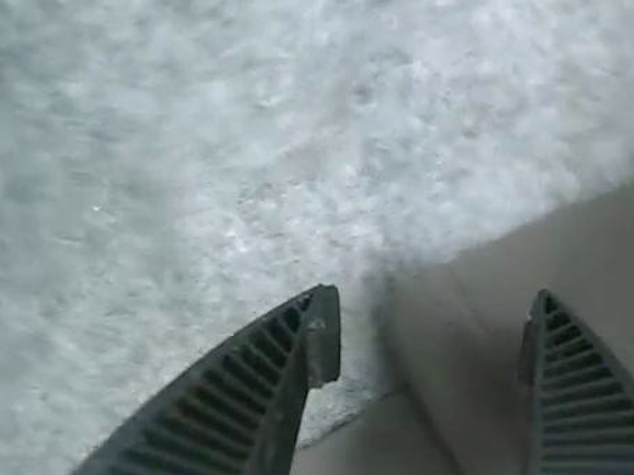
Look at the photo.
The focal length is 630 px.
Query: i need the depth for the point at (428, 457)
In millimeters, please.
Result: 156 mm
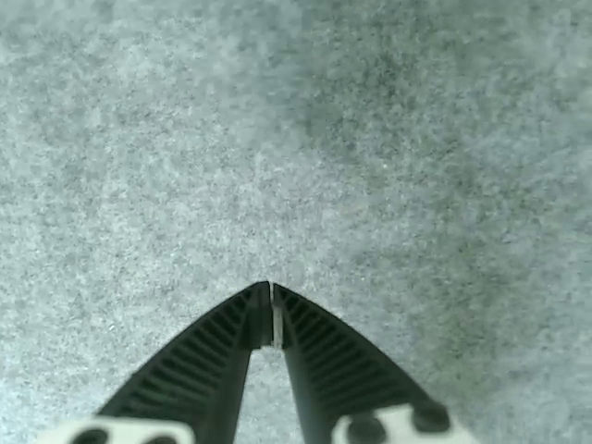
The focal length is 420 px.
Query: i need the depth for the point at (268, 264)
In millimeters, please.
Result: 192 mm
